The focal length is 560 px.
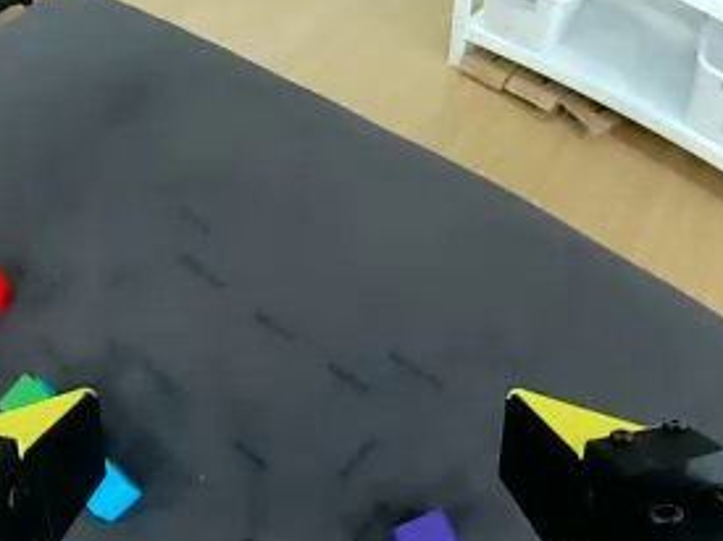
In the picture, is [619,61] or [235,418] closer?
[235,418]

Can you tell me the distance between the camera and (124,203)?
1.518ft

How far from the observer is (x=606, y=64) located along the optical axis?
1439 mm

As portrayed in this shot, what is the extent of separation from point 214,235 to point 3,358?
0.206 meters

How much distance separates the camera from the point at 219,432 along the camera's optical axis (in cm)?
35.7

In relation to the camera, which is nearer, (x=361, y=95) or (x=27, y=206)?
(x=27, y=206)

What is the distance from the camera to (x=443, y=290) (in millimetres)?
420

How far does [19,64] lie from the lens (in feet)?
1.916

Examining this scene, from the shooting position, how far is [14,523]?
66 millimetres

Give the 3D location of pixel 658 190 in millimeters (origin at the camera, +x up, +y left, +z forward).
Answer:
(202, -838, 1395)

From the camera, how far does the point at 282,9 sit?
1.861m

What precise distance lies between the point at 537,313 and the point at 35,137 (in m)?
0.520

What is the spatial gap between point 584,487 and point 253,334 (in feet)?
1.108

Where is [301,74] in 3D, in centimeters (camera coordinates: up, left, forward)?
(60.9, 18.5, 165.2)

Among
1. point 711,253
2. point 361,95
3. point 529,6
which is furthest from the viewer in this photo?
point 361,95

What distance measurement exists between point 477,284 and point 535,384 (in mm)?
90

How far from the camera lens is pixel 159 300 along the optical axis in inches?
16.18

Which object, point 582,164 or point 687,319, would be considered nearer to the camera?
point 687,319

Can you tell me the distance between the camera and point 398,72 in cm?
166.3

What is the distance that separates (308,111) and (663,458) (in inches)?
19.55

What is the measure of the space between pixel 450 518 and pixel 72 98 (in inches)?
21.97

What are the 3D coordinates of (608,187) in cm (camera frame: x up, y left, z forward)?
(21.0, -67.7, 140.4)

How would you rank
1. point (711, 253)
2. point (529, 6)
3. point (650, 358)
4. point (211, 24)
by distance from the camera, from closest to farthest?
point (650, 358), point (711, 253), point (529, 6), point (211, 24)
